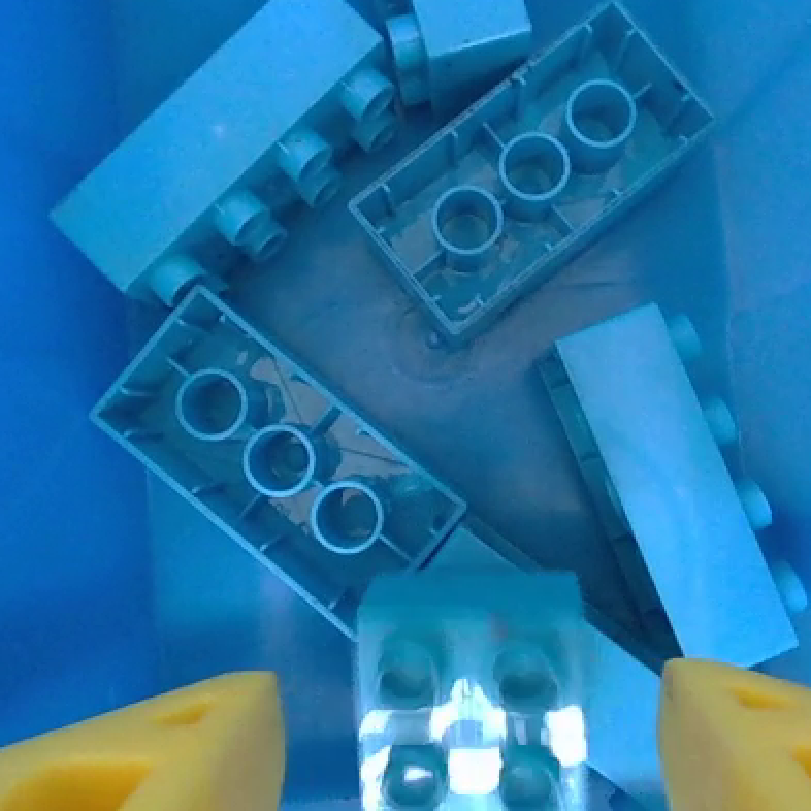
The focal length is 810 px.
> If y grows downward from the top of the photo, does the light blue lego near <199, 190> have a bigger y than the longer blue lego near <450, 5>?
Options: no | yes
yes
> If a curtain were drawn across the photo starting from the left edge, would the light blue lego near <199, 190> be hidden before the centre is?
Options: yes | no
yes
> If someone pokes the right side of the longer blue lego near <450, 5> from the camera's perspective, does it slide farther or closer with respect to the light blue lego near <199, 190>?
Options: closer | farther
closer
